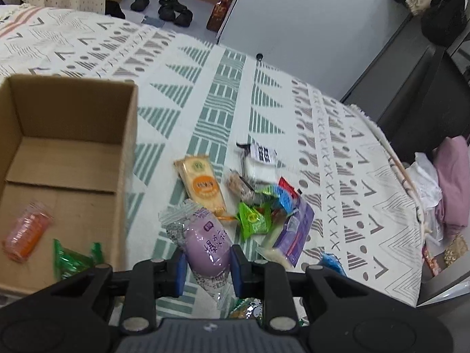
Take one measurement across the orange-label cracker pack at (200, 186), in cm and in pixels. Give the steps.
Physical size ~ 3.9 cm
Endpoints: (187, 194), (216, 178)
Size in the image = sqrt((216 - 187)**2 + (194 - 178)**2) = 33 px
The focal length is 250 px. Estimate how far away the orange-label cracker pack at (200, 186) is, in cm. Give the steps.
Depth = focal length * physical size / size in the image = 250 * 3.9 / 33 = 29.5 cm
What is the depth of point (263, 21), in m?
1.202
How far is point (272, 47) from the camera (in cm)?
132.8
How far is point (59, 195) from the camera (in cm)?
23.1
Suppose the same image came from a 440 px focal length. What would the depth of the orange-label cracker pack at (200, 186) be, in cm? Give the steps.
Depth = focal length * physical size / size in the image = 440 * 3.9 / 33 = 52.0 cm
